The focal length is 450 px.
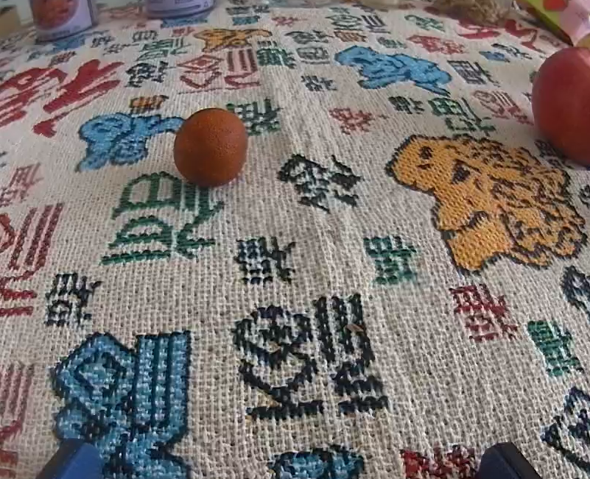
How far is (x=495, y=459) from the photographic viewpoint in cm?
9.2

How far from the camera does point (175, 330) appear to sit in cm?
13.5

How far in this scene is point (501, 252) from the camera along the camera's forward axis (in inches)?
6.32

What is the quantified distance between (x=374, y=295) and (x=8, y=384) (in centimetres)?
12.2

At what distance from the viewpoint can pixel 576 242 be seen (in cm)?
16.8

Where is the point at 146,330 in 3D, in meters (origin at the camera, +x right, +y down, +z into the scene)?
(-0.046, 0.027, 0.134)

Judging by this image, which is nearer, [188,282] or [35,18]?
[188,282]

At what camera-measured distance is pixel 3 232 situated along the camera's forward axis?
17.0 centimetres

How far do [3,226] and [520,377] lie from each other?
0.21 m

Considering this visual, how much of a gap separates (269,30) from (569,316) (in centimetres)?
29.6

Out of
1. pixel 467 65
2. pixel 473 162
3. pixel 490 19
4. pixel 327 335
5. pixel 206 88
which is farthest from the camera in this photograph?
pixel 490 19

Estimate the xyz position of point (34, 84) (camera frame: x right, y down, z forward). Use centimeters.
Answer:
(-19.1, -12.4, 28.8)

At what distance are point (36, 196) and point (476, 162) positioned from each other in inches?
8.09

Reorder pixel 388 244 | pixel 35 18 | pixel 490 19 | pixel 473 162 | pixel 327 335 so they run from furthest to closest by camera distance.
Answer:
pixel 490 19 > pixel 35 18 > pixel 473 162 > pixel 388 244 > pixel 327 335

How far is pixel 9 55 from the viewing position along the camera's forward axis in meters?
0.36

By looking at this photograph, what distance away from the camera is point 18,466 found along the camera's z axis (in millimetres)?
99

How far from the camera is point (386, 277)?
15.0cm

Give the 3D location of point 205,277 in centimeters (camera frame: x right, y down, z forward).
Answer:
(-2.9, 1.2, 14.8)

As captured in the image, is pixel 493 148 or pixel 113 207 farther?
pixel 493 148

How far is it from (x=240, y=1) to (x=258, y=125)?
26.6 cm

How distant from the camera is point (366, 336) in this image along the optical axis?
133 mm

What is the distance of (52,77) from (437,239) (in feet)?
0.97

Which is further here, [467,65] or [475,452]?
[467,65]
